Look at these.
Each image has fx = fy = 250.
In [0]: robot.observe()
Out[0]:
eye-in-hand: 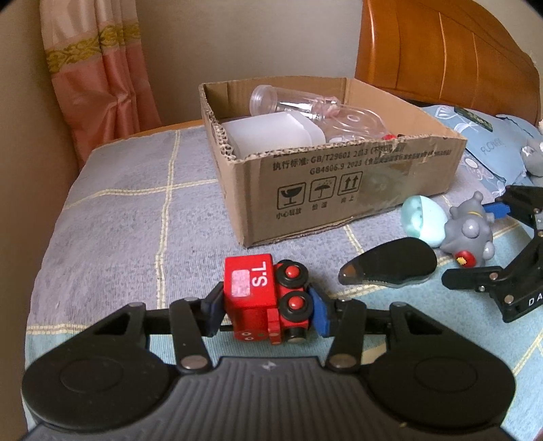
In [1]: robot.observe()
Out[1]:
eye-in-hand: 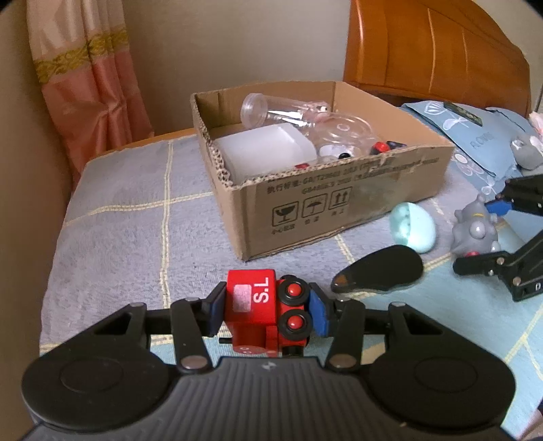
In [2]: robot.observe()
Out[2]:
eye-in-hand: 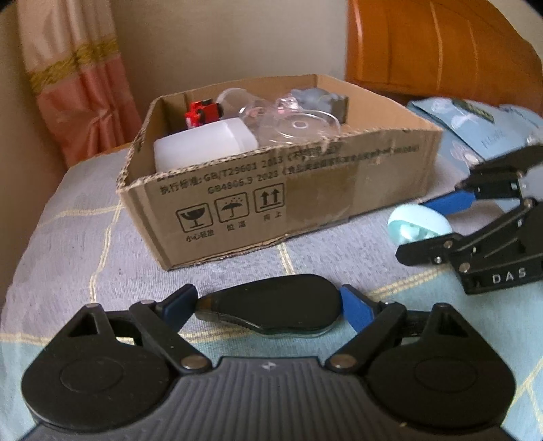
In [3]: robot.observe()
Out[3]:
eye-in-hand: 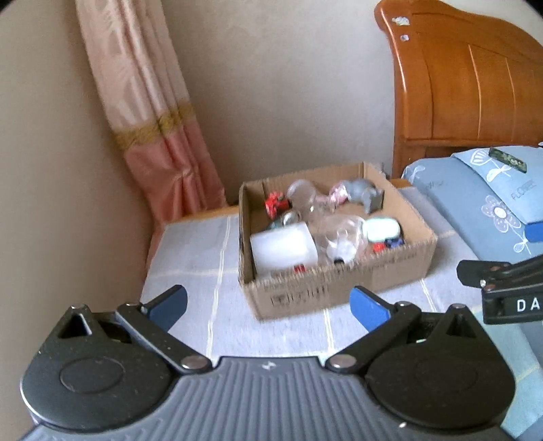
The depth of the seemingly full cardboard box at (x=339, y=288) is eleven inches.
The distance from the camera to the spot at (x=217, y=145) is thirty-seven inches.
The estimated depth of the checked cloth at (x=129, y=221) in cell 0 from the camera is eight inches.
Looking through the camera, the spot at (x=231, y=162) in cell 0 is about five inches away.
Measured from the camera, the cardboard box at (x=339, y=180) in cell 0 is seven inches away.
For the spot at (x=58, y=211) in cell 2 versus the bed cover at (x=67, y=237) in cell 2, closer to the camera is the bed cover at (x=67, y=237) in cell 2.
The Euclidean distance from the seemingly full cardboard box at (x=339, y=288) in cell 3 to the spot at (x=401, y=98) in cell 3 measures twenty-nine inches.
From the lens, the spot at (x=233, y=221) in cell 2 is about six inches away.
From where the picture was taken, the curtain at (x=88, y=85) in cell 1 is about fifteen inches away.
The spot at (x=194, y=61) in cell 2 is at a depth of twenty-seven inches.
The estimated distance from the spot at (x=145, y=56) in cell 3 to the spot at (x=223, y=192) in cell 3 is twenty-one inches.
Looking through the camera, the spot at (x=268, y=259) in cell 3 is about thirteen inches away.
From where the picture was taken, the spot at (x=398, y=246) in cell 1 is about eight inches away.
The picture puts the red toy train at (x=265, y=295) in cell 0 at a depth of five inches.
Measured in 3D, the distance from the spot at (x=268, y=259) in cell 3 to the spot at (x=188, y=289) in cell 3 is six inches.
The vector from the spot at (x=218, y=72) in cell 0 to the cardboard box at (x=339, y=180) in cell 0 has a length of thirty-one inches.
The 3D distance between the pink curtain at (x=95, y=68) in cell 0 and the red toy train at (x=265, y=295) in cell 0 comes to twenty-two inches.
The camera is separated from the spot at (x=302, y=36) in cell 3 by twenty-seven inches.
